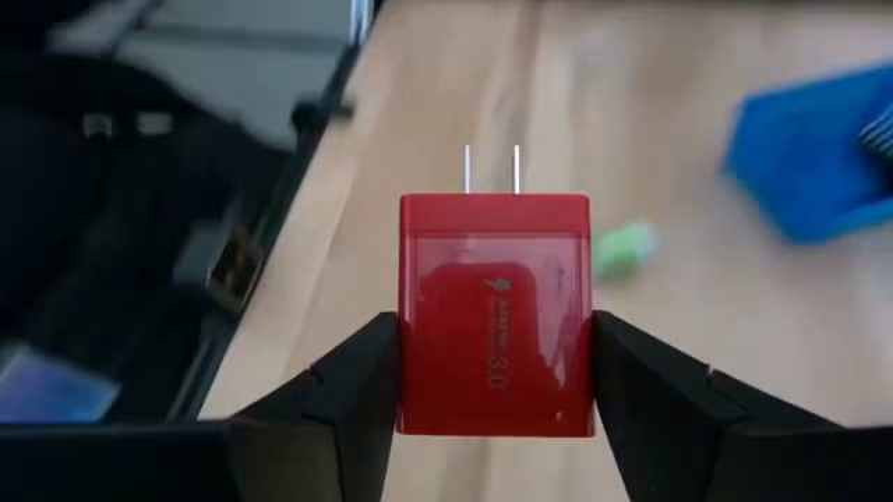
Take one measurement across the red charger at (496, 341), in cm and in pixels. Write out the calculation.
Physical span ≈ 5.2 cm
Endpoints: (496, 194), (496, 434)
Apparent span = 434 - 194 = 240 px
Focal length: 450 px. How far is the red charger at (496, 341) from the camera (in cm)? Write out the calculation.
Depth = focal length * physical span / apparent span = 450 * 5.2 / 240 = 9.8 cm
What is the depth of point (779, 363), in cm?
28.0
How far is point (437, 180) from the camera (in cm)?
37.6
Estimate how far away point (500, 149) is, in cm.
39.1
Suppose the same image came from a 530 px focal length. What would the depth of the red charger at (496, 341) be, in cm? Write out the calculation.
Depth = focal length * physical span / apparent span = 530 * 5.2 / 240 = 11.5 cm
